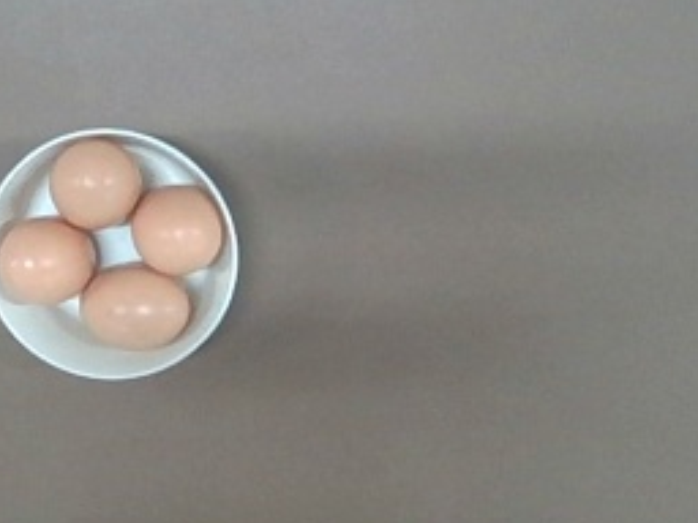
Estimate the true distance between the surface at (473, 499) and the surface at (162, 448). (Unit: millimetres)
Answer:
165 millimeters
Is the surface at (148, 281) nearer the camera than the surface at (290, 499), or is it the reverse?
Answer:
the surface at (148, 281)
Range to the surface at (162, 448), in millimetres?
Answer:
551 millimeters
